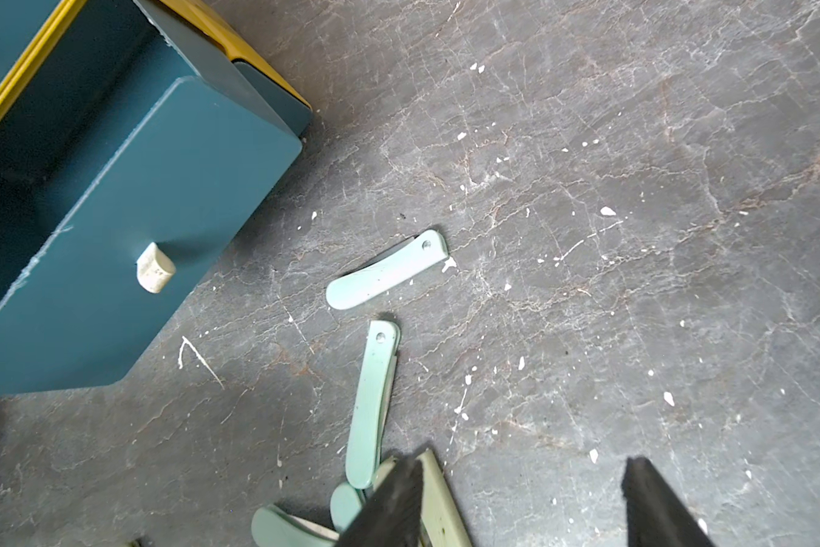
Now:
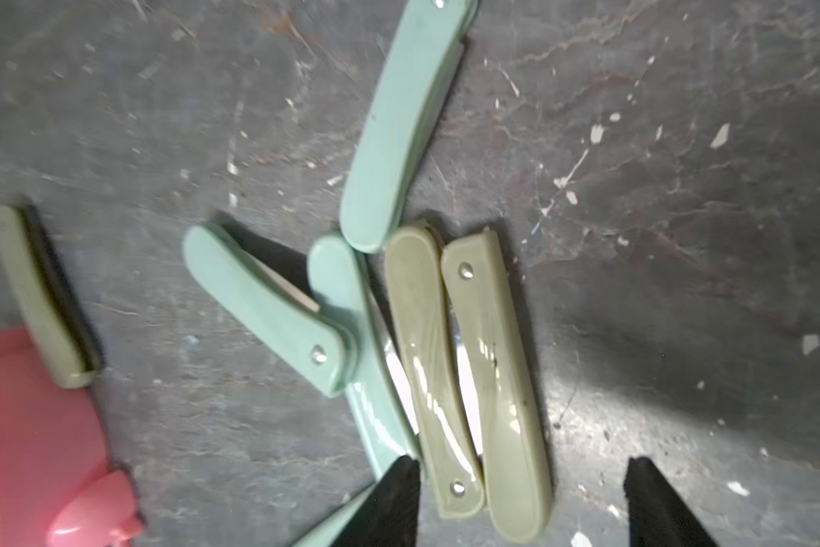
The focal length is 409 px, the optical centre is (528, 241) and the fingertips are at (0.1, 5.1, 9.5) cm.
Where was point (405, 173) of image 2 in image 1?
[378, 432]
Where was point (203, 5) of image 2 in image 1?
[258, 372]
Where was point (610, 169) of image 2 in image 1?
[478, 395]
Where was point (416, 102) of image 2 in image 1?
[378, 392]
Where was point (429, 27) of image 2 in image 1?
[378, 354]
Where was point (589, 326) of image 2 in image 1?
[491, 488]
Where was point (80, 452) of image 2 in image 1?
out of view
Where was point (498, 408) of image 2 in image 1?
out of view
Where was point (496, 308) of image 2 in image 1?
[439, 495]
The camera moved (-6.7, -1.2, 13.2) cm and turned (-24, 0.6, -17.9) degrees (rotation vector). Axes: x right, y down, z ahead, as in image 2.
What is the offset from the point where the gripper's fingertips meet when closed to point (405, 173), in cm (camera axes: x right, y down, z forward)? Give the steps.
Match in image 1: (378, 432)
Lens distortion: small, but non-square pixels can throw off triangulation
Estimated depth: about 14.1 cm
Right of the camera = (x - centre x) * depth / focal length = (405 - 528) * 14.1 / 409 = -4.2 cm
Down from the camera = (y - centre y) * depth / focal length = (173 - 241) * 14.1 / 409 = -2.3 cm
From the fingertips = (right, down, depth) - fingertips = (-4.2, -2.3, 14.1) - (0.1, 5.1, 9.5) = (-4.3, -7.4, 4.6) cm
Between the fingers? no
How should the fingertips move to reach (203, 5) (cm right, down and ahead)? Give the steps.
Match in image 1: (258, 372)
Lens distortion: small, but non-square pixels can throw off triangulation
Estimated depth: about 17.2 cm
Right of the camera: about -13.7 cm
Down from the camera: about -9.3 cm
From the fingertips = (right, down, depth) - fingertips = (-13.7, -9.3, 17.2) - (0.1, 5.1, 9.5) = (-13.8, -14.4, 7.7) cm
Between the fingers? no
